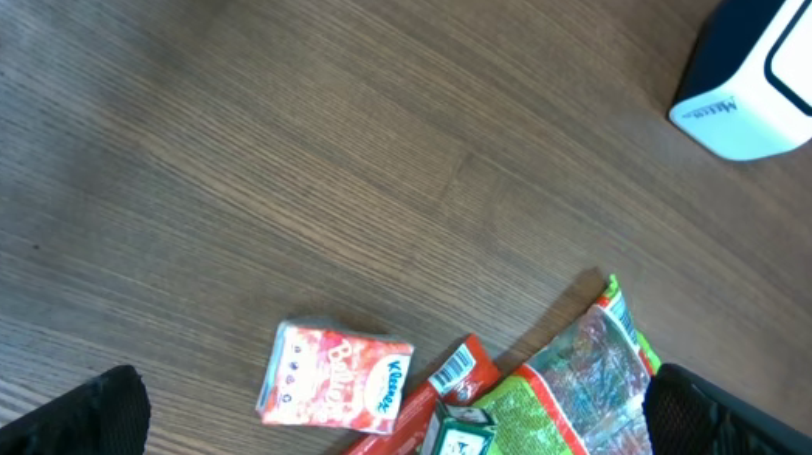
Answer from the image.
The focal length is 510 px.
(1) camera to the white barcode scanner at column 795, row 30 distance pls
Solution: Approx. 0.323 m.
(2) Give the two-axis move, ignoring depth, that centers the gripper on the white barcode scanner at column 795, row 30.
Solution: 0.258 m right / 0.038 m up.
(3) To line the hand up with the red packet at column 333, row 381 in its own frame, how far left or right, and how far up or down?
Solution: 0.033 m left / 0.120 m down.
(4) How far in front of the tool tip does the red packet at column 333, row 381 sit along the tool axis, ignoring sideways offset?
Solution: Approx. 0.125 m.
